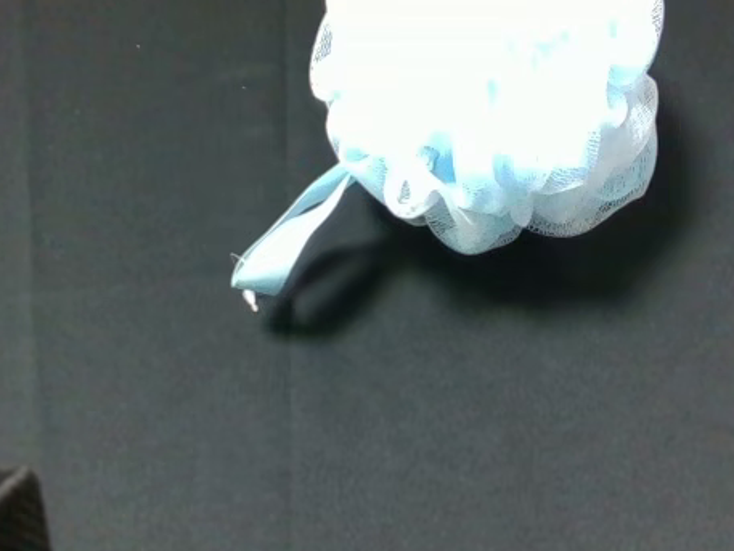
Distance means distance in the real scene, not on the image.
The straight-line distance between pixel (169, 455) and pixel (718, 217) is two hundred forty-two millimetres.
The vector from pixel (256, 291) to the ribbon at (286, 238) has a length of twenty-four millimetres.
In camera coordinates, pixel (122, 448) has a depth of three hundred sixty-seven millimetres.
